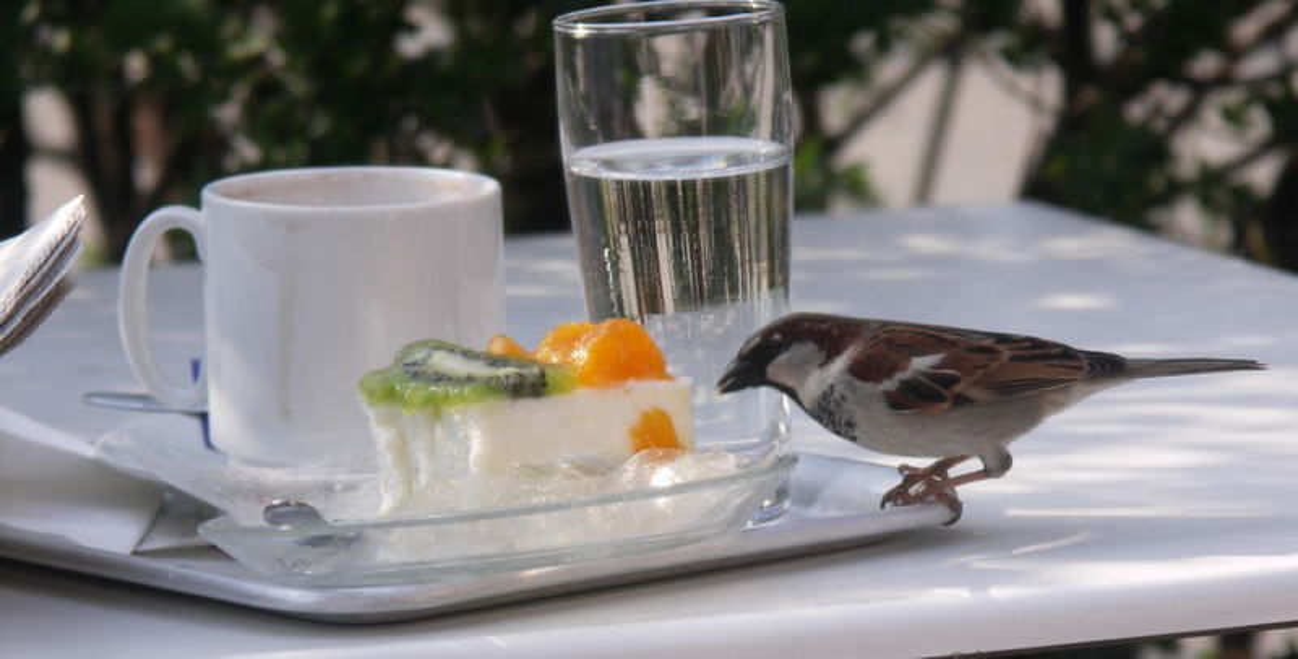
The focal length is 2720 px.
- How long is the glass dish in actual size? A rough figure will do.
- ~141 mm
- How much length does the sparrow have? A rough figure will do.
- ~150 mm
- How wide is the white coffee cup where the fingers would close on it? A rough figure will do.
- ~114 mm
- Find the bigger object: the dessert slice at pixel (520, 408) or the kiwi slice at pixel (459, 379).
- The dessert slice
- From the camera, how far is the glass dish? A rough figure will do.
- ~675 mm
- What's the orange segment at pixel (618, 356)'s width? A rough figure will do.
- ~22 mm
